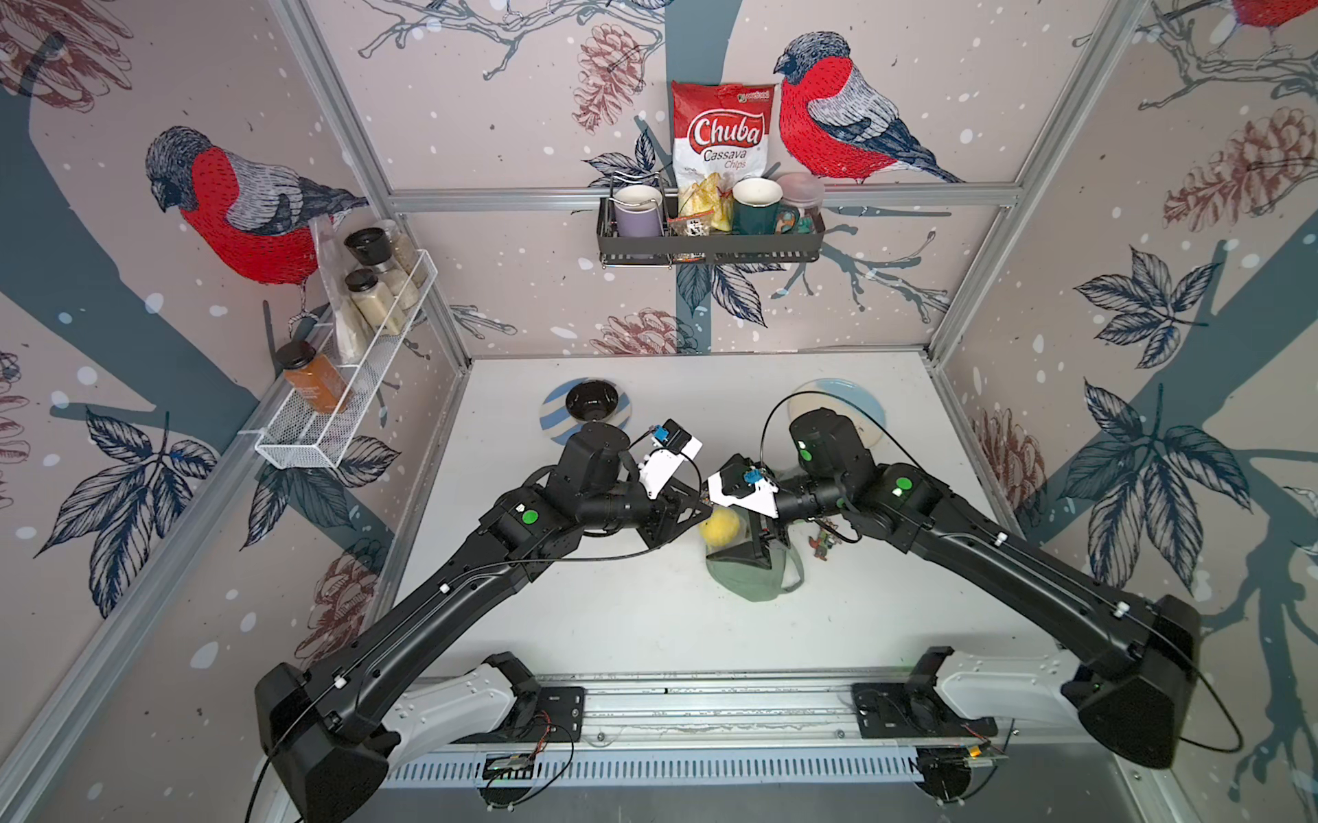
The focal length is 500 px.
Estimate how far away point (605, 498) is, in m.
0.576
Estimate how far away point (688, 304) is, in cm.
119.8
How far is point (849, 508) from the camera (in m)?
0.539
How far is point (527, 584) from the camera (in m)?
0.506
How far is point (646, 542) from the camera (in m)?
0.606
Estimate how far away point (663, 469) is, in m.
0.603
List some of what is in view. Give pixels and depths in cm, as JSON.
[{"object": "black bowl", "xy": [585, 395], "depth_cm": 107.6}]
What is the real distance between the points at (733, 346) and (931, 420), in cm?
48.6
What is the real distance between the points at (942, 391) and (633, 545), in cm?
83.1
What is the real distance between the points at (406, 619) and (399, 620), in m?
0.009
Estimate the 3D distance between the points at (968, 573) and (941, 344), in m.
0.879
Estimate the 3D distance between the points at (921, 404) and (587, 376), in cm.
77.7
